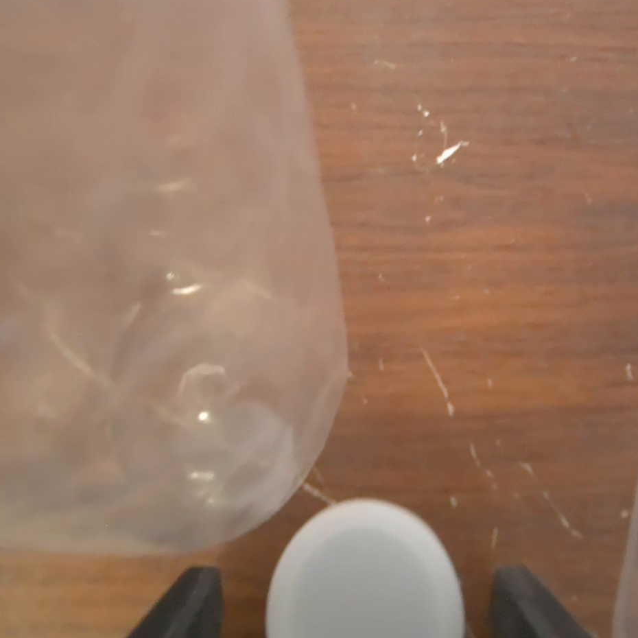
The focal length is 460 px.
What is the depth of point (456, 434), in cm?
11.4
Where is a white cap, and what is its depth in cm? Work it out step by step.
Position in the image: (365, 601)
Edge pixels: (266, 618), (464, 618)
Span in the image = 464 - 266 = 198 px
Actual span ~ 4.1 cm
Depth = focal length * actual span / span in the image = 460 * 4.1 / 198 = 9.5 cm
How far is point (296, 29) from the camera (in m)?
0.164
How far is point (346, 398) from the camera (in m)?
0.118
